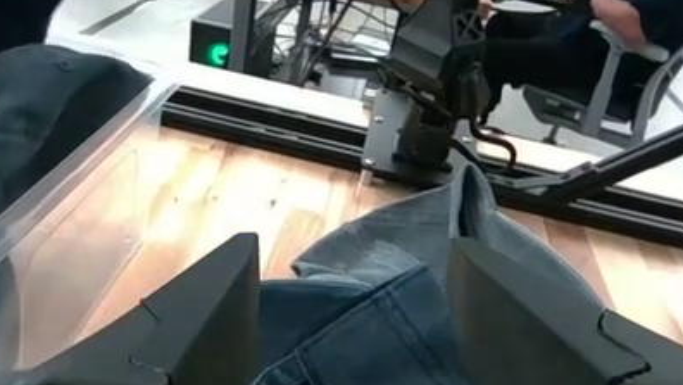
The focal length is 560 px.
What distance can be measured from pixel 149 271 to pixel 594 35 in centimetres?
163.2

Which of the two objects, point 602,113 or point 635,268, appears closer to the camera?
point 635,268

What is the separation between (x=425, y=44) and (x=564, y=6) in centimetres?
143.8

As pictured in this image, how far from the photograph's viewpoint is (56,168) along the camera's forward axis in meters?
0.251

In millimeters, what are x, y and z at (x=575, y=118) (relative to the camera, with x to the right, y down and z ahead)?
(742, -239, 1805)

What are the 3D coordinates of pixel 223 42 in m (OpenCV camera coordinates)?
(-0.428, -0.542, 1.973)

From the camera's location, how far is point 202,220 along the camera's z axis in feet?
1.583

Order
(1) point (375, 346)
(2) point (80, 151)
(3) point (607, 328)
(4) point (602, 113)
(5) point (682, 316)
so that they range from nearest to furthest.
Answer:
1. (3) point (607, 328)
2. (2) point (80, 151)
3. (1) point (375, 346)
4. (5) point (682, 316)
5. (4) point (602, 113)

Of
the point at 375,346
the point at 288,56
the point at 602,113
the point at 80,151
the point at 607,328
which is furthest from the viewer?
the point at 288,56

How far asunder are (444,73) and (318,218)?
17.9cm

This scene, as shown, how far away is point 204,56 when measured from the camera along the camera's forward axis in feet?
6.599

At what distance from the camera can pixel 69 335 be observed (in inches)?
14.16

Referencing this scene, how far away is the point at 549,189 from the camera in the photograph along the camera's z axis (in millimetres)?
597

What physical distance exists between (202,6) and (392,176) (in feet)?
11.110

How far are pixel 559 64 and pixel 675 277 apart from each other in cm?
134.4

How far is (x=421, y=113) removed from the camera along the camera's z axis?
57.3 centimetres

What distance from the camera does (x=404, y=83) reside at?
0.575 m

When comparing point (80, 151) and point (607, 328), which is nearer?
point (607, 328)

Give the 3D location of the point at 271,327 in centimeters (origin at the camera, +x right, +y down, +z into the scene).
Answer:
(-4.4, 8.3, 34.8)

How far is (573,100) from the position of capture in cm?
180.1

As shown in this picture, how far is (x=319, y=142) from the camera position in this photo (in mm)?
612

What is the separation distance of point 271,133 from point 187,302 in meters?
0.534

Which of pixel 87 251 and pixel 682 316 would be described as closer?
pixel 87 251
